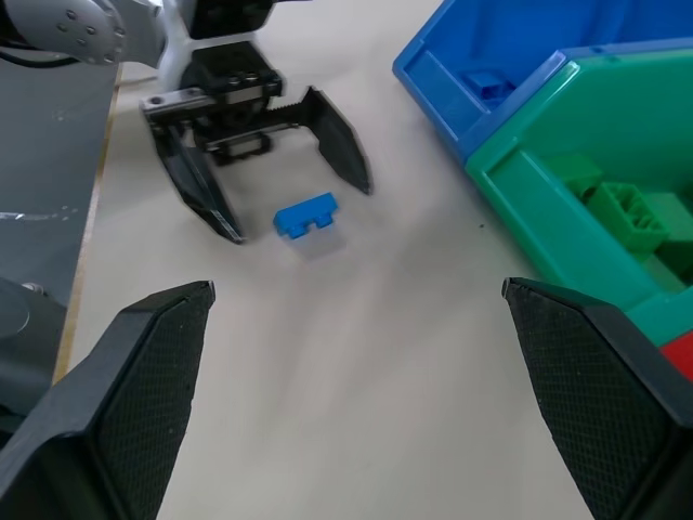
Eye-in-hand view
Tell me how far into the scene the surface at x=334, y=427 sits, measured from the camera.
16.3 cm
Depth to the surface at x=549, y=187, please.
18.0 cm
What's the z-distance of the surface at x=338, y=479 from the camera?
15.0 cm
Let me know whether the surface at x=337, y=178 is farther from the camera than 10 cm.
Yes
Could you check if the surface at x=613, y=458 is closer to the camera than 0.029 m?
No
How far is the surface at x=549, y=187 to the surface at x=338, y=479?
14.3 cm
